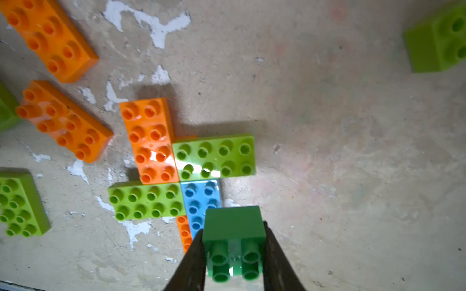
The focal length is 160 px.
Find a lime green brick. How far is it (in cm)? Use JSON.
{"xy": [139, 201], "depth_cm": 14.5}
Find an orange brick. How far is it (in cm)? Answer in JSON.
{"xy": [59, 118], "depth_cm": 13.2}
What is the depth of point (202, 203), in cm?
14.5
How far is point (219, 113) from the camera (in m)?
0.139
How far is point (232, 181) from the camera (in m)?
0.159
